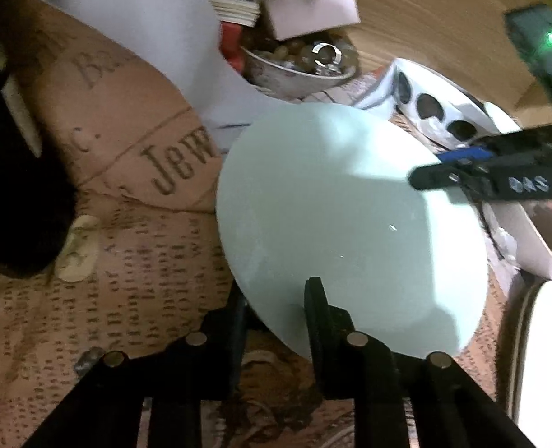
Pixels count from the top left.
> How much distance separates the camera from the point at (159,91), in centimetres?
10.0
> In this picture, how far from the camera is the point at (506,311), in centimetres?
15.7
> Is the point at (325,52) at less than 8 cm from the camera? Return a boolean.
False
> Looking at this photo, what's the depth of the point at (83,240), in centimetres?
11.4
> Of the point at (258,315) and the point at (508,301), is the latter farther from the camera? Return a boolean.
True
